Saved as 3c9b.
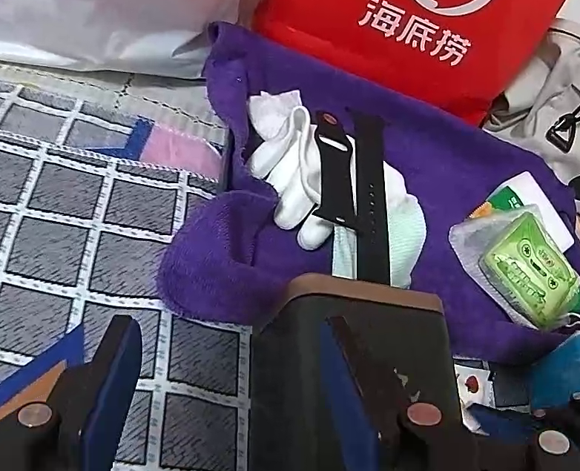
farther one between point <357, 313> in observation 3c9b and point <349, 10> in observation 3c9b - Point <349, 10> in observation 3c9b.
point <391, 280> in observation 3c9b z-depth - 261 mm.
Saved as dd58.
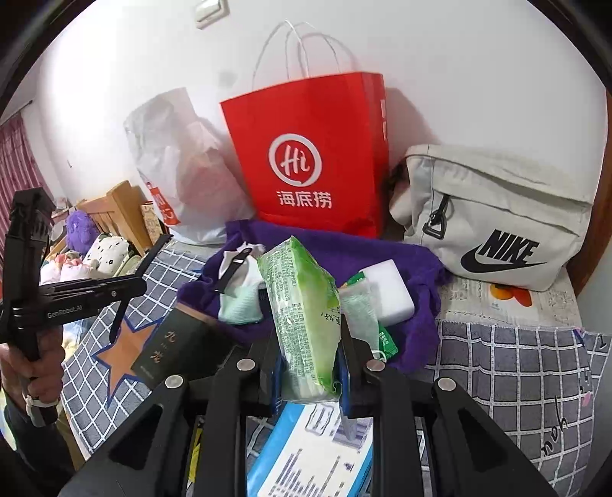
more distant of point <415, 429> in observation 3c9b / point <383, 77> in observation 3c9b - Point <383, 77> in observation 3c9b.
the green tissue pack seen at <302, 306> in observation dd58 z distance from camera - 99 mm.
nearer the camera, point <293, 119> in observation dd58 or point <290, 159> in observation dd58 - Point <293, 119> in observation dd58.
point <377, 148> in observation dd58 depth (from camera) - 287 mm.
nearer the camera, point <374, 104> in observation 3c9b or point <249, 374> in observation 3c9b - Point <249, 374> in observation 3c9b.
